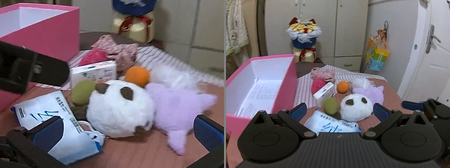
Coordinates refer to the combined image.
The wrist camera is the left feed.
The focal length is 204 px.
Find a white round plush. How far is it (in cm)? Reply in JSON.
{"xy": [121, 109], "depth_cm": 22.2}
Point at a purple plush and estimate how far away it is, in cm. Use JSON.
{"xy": [180, 111], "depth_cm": 25.3}
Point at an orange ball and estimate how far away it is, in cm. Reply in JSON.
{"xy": [138, 76], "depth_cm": 34.5}
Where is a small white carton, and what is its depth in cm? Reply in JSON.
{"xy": [94, 71], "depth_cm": 32.7}
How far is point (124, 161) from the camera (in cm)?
21.9
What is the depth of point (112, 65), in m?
0.34
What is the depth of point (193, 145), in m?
0.25
